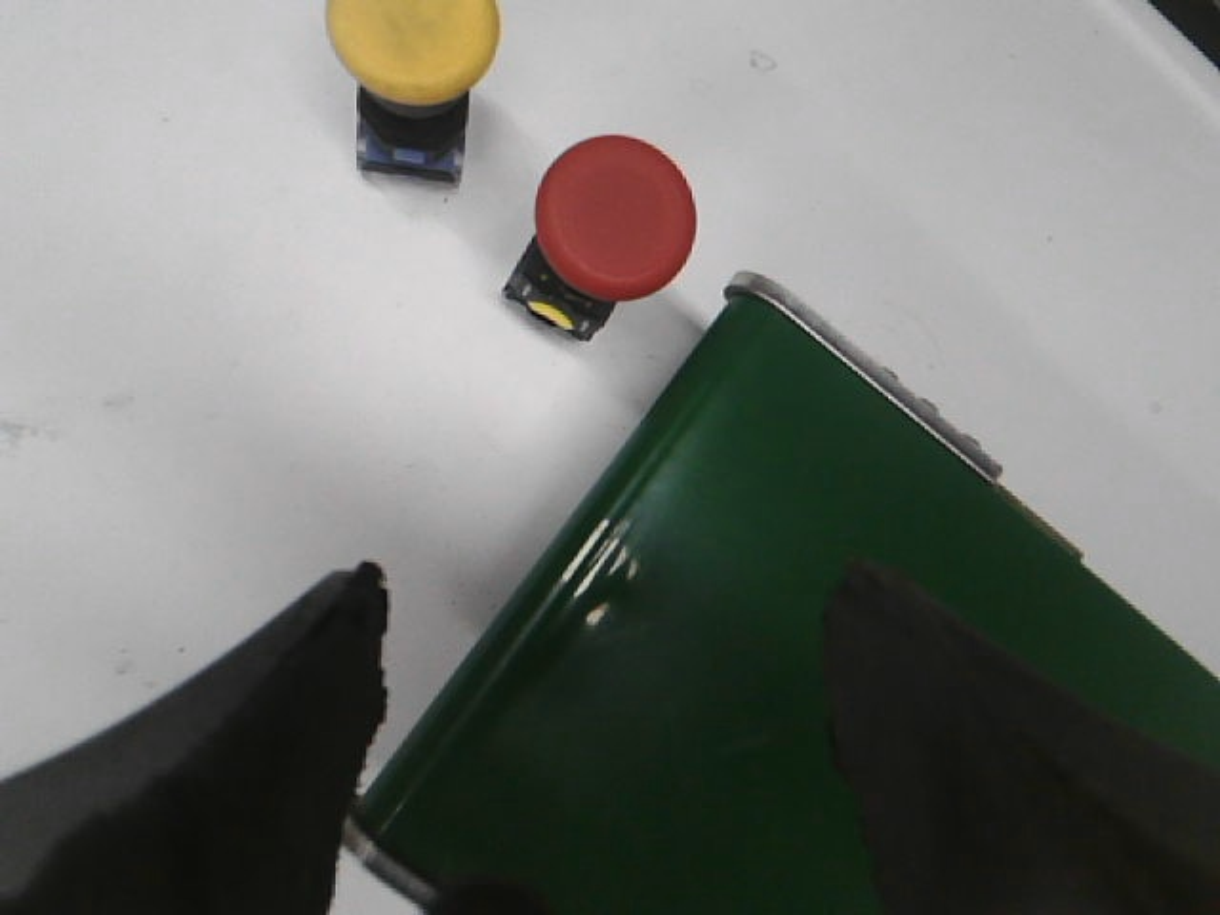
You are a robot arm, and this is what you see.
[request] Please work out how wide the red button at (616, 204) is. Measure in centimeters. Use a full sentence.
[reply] The breadth of the red button at (616, 204) is about 3.7 centimeters.
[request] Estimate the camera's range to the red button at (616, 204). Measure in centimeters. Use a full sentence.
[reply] The red button at (616, 204) is at a depth of 21.7 centimeters.
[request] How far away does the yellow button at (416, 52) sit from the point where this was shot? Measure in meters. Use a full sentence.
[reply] The camera sees the yellow button at (416, 52) at a depth of 0.209 meters.
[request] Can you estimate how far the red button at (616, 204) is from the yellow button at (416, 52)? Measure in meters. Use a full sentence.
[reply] A string stretched from the yellow button at (416, 52) to the red button at (616, 204) would measure 0.055 meters.
